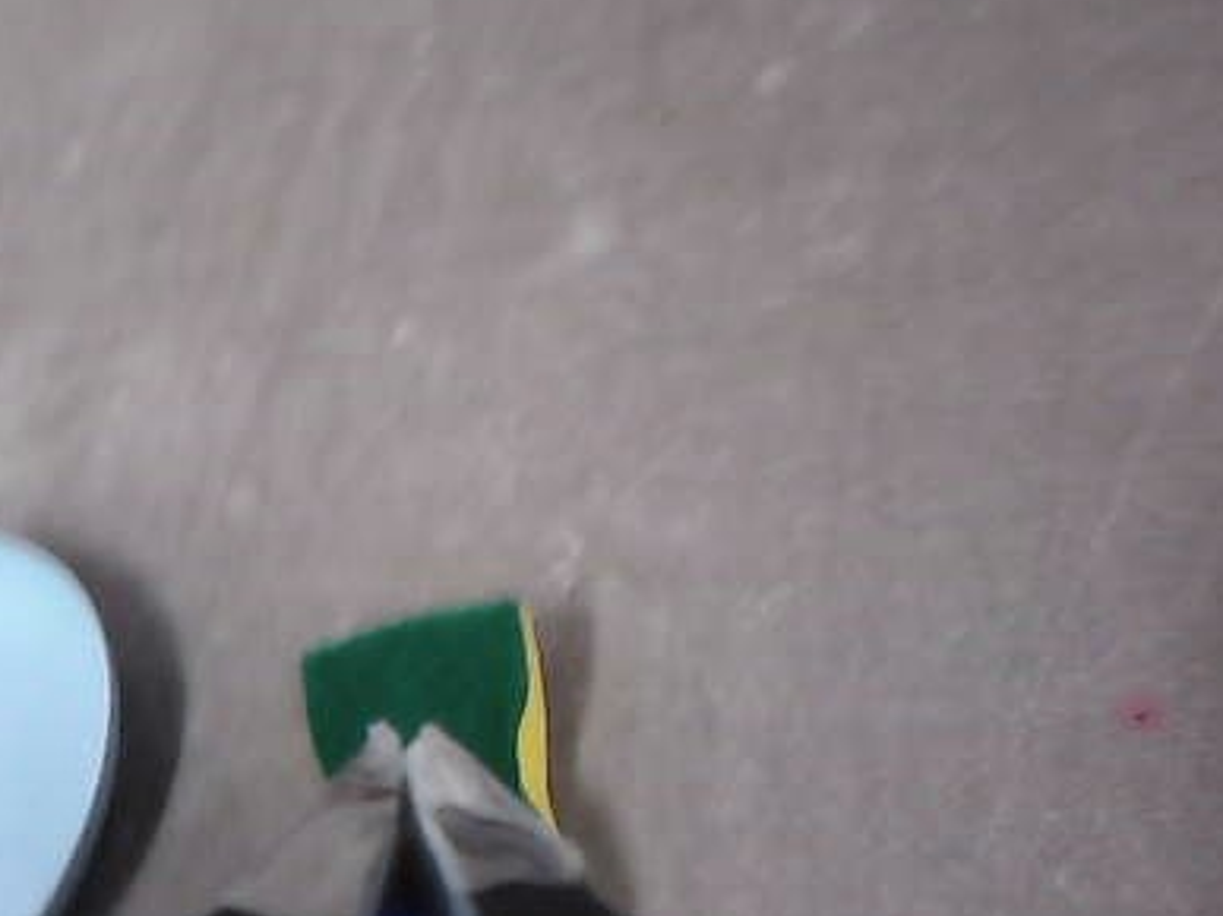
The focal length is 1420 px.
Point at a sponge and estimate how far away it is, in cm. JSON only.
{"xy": [462, 664], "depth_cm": 38.7}
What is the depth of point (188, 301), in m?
0.58
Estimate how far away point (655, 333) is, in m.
0.47
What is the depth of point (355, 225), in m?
0.56
